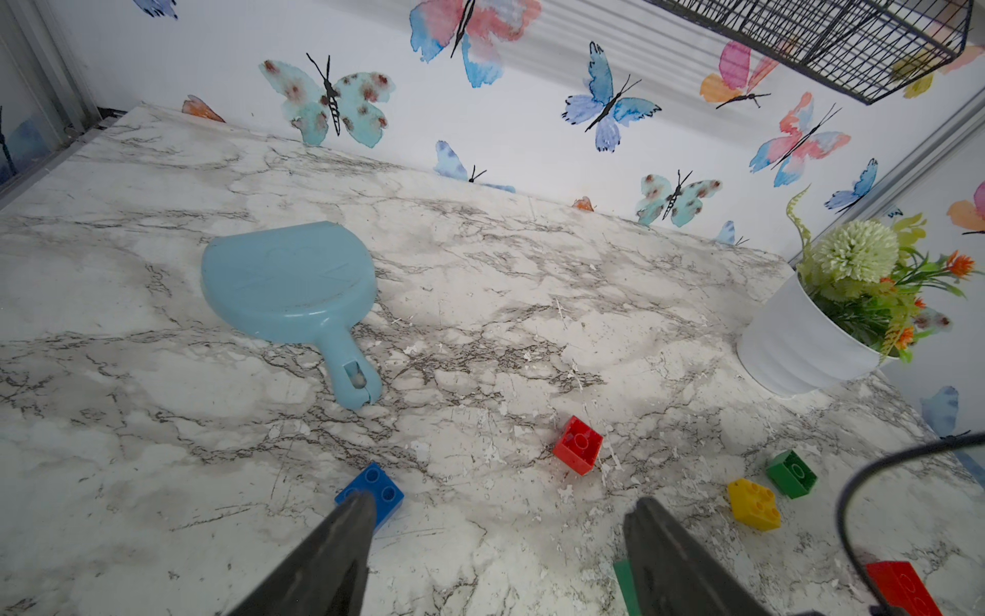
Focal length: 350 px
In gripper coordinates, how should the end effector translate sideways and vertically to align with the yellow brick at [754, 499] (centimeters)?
right by 23.5, then down by 19.6

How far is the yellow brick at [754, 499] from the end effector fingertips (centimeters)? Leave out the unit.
34.0

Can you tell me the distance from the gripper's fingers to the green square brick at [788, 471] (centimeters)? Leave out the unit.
39.1

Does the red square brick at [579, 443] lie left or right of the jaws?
right

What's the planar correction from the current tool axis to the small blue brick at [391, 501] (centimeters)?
left by 6.9, then down by 11.7

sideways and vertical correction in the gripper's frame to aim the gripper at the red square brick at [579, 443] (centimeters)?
right by 7.2, then down by 14.1

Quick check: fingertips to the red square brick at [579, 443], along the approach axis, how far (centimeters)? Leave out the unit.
15.8

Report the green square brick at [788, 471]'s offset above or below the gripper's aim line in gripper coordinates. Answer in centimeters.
down by 19.7

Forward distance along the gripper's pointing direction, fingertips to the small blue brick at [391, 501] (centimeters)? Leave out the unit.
8.8

